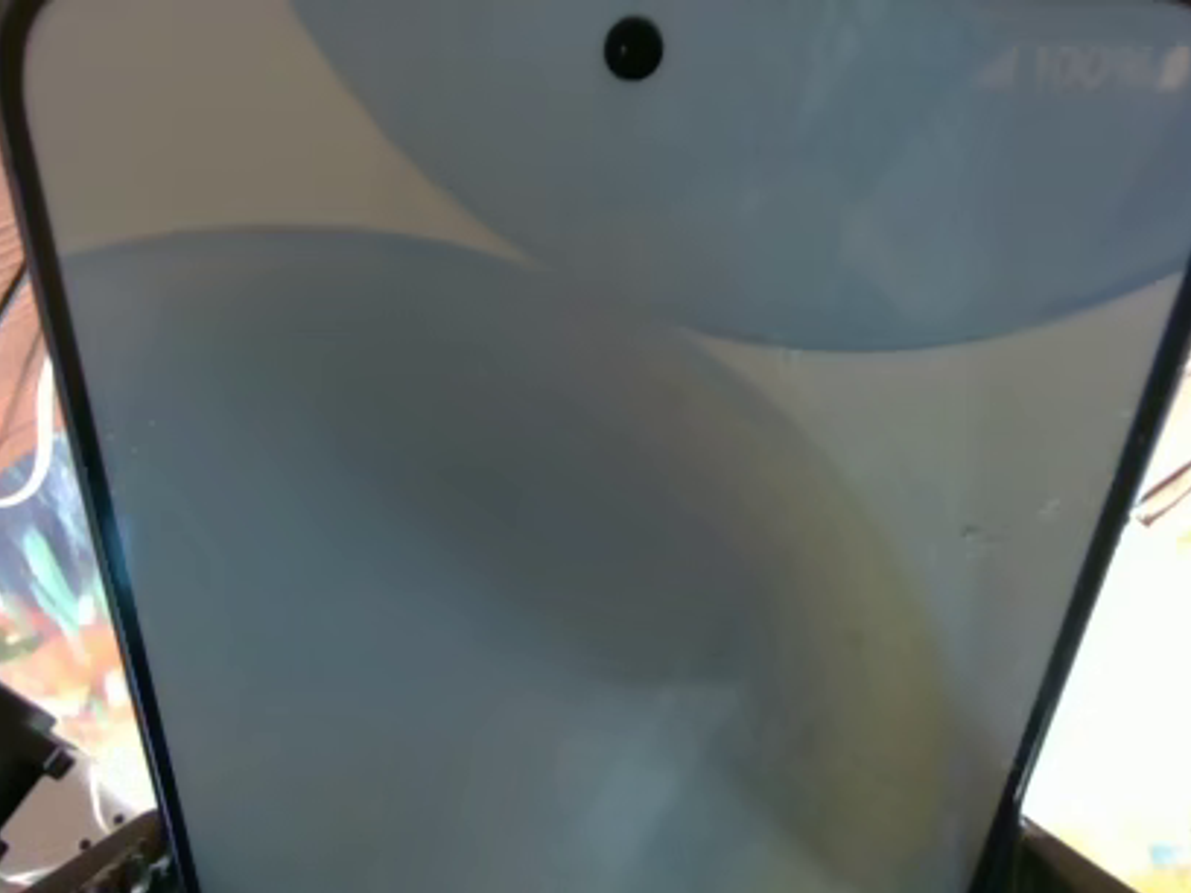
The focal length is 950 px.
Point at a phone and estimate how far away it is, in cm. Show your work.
Pixel: (605, 585)
Endpoints: (91, 525), (1119, 525)
Size in the image = 1119 - 91 = 1028 px
Real size ≈ 7.7 cm
Distance = focal length · real size / size in the image = 950 · 7.7 / 1028 = 7.1 cm
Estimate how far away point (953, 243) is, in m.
0.062
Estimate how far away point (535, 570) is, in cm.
7.3
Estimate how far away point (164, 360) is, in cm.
6.7
